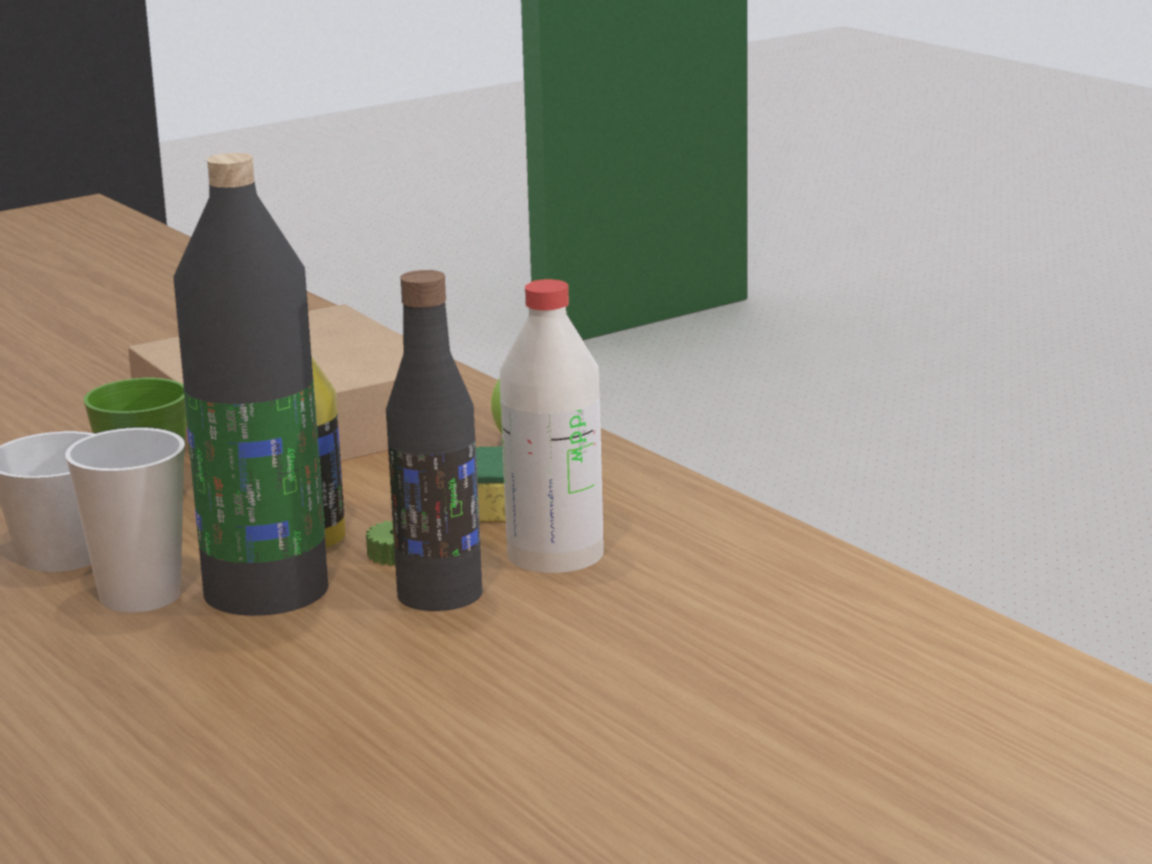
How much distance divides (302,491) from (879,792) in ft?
1.516

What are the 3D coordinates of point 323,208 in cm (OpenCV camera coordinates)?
(-64.7, -57.1, 575.6)

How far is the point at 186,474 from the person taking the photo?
1.799 m

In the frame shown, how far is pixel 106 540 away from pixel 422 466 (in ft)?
0.741

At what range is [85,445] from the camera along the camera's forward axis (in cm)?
156.5

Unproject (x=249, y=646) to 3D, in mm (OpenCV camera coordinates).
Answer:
(-218, 143, 1502)

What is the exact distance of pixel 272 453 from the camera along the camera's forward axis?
59.39 inches

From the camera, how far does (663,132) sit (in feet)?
15.284

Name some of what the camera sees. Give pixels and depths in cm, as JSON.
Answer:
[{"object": "bottle", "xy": [551, 440], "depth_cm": 156.5}]

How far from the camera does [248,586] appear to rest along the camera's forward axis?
1.539 m

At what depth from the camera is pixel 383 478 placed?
178.0cm

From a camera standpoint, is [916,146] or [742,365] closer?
[742,365]

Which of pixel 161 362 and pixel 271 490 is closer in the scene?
pixel 271 490

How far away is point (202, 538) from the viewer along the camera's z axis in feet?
5.080

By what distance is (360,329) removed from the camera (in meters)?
1.946

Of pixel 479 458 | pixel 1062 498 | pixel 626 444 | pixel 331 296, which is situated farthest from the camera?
pixel 331 296

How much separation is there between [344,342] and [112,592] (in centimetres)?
42.4

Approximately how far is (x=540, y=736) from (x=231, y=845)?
209 mm
